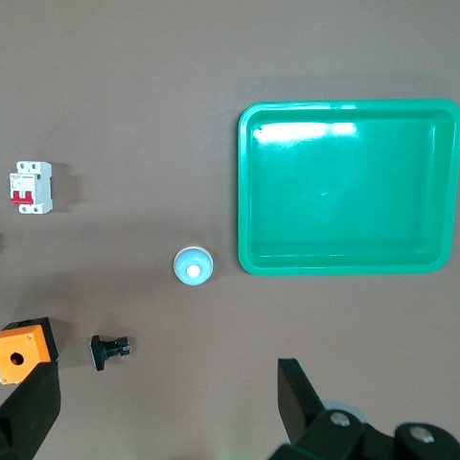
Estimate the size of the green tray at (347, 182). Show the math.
Real span ≈ 33.4 cm
Opposite edges: (239, 189), (456, 186)
Span in pixels = √((456 - 239)² + (189 - 186)²) = 217 px
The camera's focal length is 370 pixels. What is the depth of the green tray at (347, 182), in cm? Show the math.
Depth = focal length × real span / span in pixels = 370 × 33.4 / 217 = 56.9 cm
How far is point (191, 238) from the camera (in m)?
0.61
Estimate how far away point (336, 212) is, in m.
0.60
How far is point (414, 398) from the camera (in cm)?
65.4
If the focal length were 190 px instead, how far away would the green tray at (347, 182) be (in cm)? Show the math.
Depth = focal length × real span / span in pixels = 190 × 33.4 / 217 = 29.2 cm
